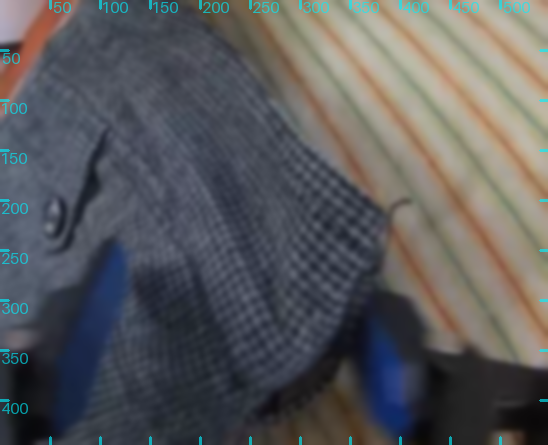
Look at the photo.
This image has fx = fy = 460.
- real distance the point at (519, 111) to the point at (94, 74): 15.5 centimetres
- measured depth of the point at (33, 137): 19.7 centimetres
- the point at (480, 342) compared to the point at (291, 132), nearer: The point at (480, 342)
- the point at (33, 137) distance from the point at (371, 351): 18.3 centimetres
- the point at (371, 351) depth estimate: 9.1 centimetres
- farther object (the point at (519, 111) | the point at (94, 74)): The point at (94, 74)
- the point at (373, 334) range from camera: 9.2 centimetres
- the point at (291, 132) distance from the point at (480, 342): 7.1 centimetres
